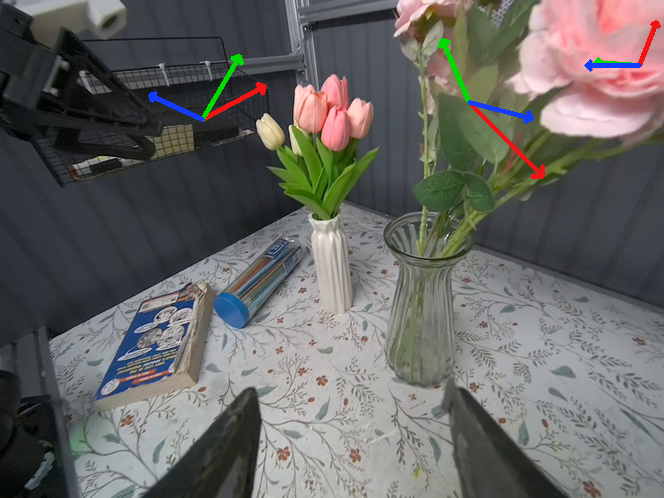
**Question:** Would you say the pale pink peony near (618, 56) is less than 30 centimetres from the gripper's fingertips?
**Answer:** yep

